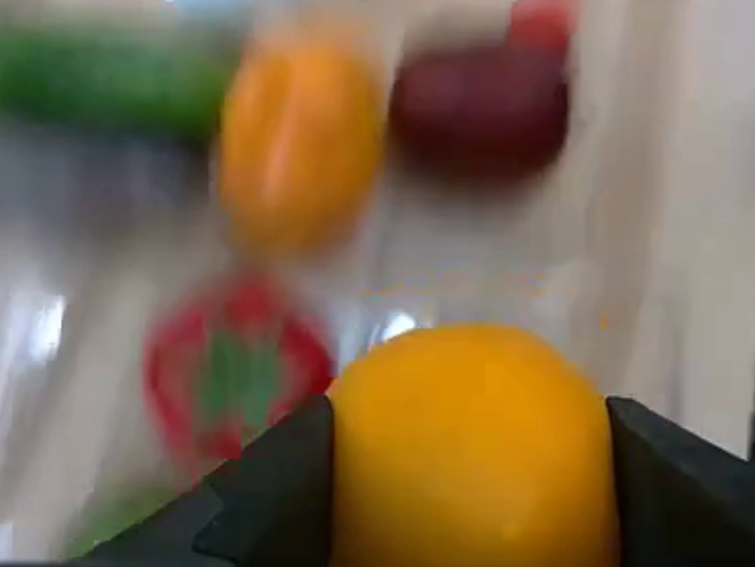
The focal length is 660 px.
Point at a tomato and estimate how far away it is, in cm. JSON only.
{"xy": [237, 362], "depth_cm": 21.3}
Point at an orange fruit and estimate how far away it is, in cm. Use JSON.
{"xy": [474, 500], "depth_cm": 8.4}
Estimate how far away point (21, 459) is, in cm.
25.9
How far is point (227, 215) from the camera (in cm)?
25.6
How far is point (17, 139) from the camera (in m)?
0.253
